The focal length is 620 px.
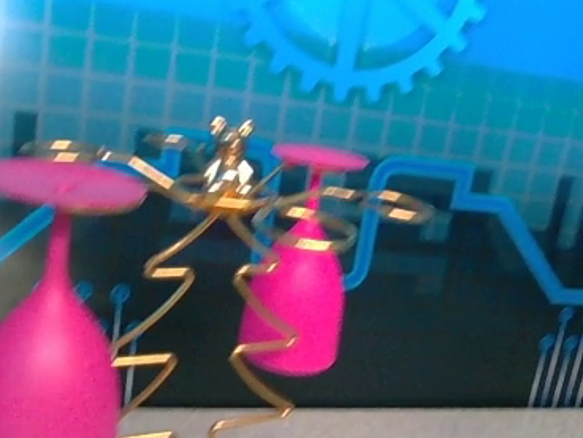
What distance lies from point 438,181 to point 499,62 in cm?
14.3

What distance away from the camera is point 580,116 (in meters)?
0.70

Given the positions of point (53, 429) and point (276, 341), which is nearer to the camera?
point (53, 429)

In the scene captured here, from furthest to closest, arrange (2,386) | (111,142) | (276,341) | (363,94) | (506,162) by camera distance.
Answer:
(506,162) > (363,94) > (111,142) > (276,341) > (2,386)

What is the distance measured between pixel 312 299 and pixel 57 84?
303 millimetres

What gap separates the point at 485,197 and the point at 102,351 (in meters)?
0.50

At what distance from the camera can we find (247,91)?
59.8 cm

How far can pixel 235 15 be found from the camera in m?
0.57

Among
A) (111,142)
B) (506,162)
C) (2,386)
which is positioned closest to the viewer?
(2,386)

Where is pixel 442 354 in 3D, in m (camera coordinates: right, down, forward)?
(0.180, 0.160, 0.743)

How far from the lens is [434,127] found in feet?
2.16

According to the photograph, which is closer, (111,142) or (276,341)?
(276,341)

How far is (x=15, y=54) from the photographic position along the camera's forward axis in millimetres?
537

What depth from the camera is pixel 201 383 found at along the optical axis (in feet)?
2.21

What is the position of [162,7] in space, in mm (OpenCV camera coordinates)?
(-119, -195, 557)

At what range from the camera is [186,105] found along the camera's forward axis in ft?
1.93

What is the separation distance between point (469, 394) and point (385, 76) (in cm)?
40.5

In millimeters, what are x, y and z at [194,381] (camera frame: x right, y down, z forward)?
(-105, 174, 672)

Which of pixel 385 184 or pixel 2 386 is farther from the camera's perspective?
pixel 385 184

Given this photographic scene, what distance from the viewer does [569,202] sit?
0.73 meters

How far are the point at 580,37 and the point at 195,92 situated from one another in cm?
42.6

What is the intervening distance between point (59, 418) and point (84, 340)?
0.122 feet

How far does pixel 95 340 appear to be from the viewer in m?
0.32
